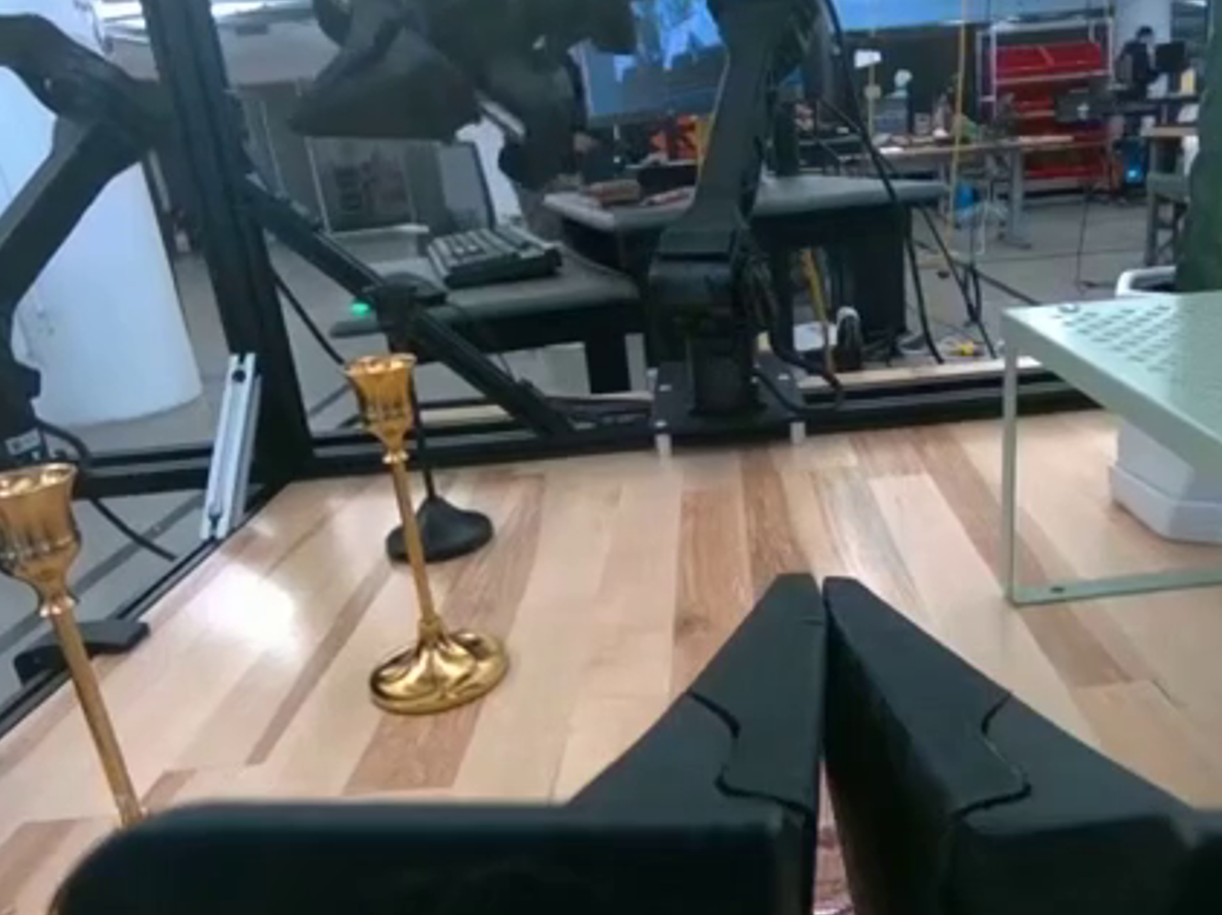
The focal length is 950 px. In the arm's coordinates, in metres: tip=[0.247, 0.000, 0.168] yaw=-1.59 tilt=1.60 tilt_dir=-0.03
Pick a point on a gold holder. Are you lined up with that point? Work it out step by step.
Gold holder: at (444, 670)
Where the gripper would land if it went straight down: below the picture
Offset right in the picture ~ -0.161 m
Offset up in the picture ~ 0.298 m
Picture right, in the arm's axes = (cos(yaw), sin(yaw)) = (cos(-1.59), sin(-1.59)) = (-0.019, -1.000)
Picture up, in the arm's axes = (-sin(yaw), cos(yaw)) = (1.000, -0.019)
Move = offset right * picture right + offset up * picture up = -0.161 * (-0.019, -1.000) + 0.298 * (1.000, -0.019) = (0.301, 0.155) m
New position = tip + move = (0.247, 0.000) + (0.301, 0.155) = (0.548, 0.155) m
Length of the move = sqrt(0.301**2 + 0.155**2) = 0.339 m
Lined up (within 0.02 m)? 0.339 >= 0.02, so no
